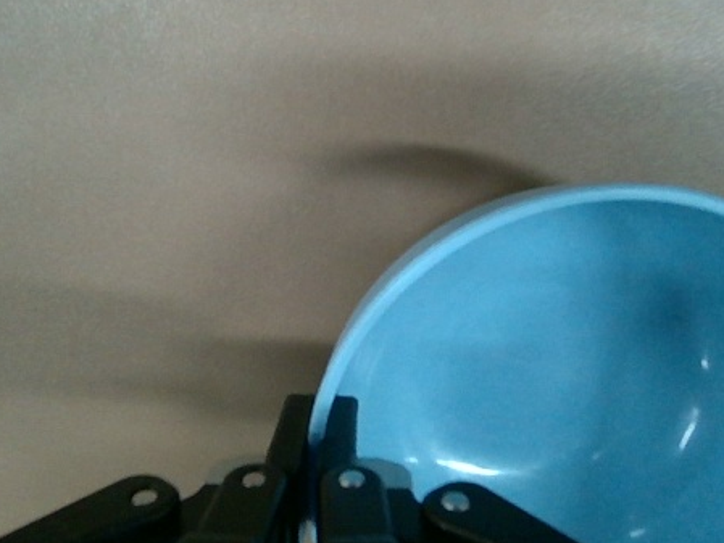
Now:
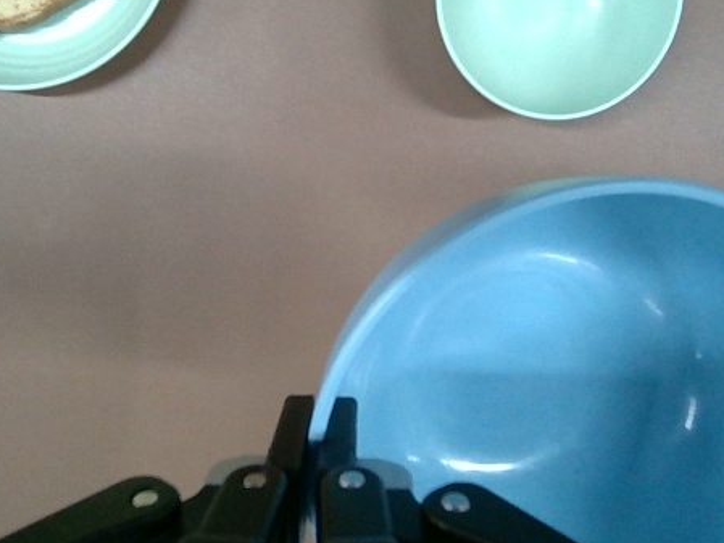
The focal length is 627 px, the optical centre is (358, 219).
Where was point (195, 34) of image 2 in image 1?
out of view
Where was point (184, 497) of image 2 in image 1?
on the gripper
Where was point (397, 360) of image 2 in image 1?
moved
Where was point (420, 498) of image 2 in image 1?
moved
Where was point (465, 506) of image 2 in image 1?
on the gripper
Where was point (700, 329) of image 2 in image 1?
moved
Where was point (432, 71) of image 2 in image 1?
out of view
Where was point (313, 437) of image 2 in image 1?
on the gripper
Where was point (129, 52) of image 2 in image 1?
out of view
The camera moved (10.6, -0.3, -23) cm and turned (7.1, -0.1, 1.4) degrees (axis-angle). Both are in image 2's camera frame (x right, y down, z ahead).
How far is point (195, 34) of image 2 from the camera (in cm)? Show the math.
Match in image 1: out of view, so can't triangulate
Depth by eye ≈ 38.8 cm
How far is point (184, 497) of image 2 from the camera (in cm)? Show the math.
Match in image 1: it moves with the camera, so can't triangulate
Depth by eye ≈ 43.8 cm
